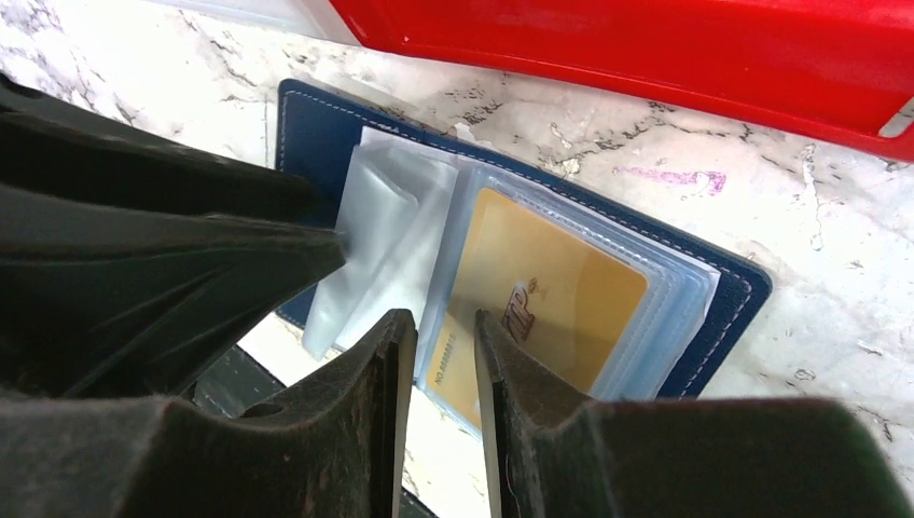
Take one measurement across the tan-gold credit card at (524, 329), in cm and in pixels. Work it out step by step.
Actual span: about 5.2 cm
Edges: (453, 290), (599, 372)
Span in the image = sqrt((599 - 453)^2 + (372 - 290)^2) = 167 px
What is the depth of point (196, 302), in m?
0.127
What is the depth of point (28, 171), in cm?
11.3
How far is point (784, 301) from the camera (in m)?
0.112
